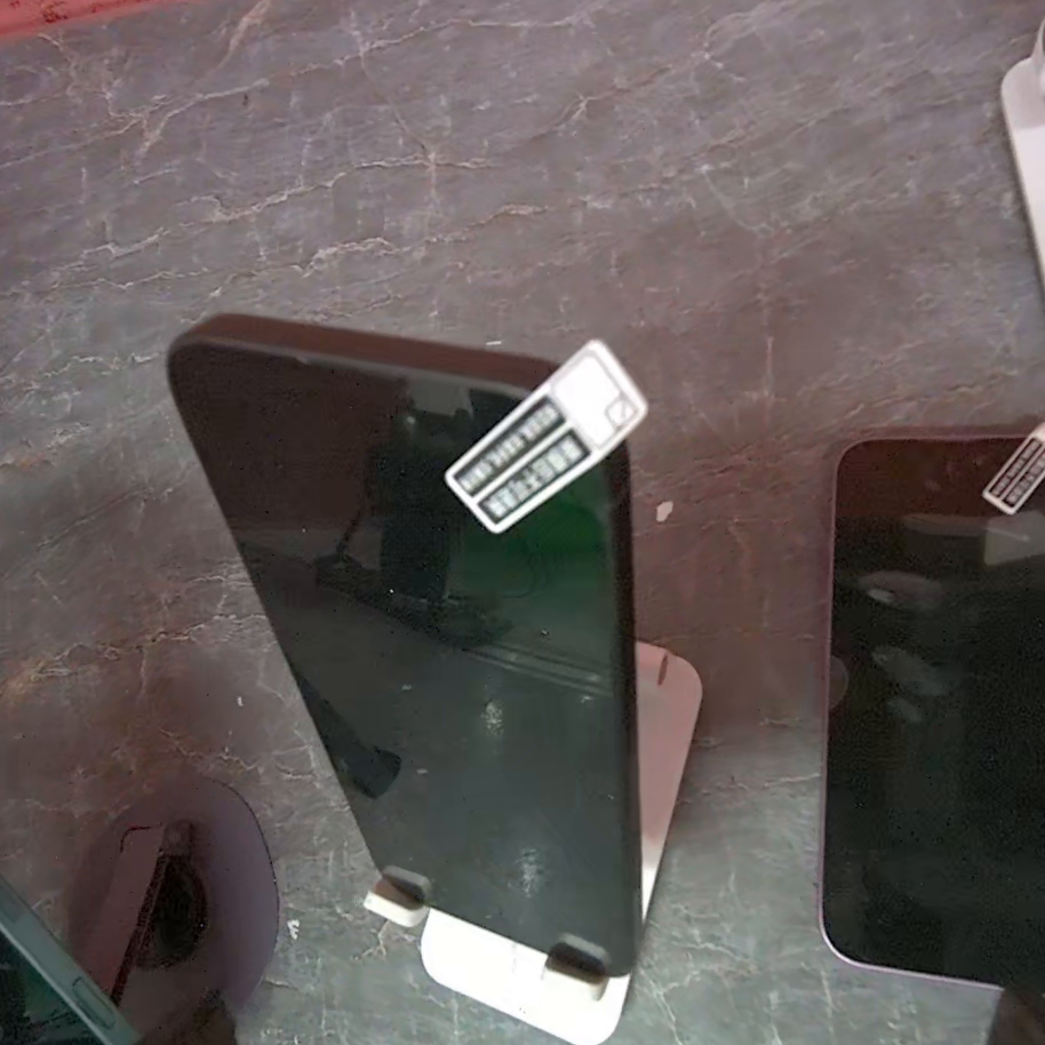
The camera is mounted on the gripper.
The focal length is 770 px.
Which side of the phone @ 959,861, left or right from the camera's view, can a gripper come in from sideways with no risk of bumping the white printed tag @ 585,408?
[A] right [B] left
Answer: [A]
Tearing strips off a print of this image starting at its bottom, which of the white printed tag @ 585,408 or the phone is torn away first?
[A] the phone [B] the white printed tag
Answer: [A]
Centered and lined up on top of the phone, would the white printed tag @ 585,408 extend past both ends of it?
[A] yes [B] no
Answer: [B]
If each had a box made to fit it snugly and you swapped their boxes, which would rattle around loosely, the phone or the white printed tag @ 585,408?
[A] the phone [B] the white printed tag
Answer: [B]
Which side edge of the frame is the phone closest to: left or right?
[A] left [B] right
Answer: [B]
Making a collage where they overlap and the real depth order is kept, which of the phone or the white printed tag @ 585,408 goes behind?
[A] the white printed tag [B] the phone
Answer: [B]
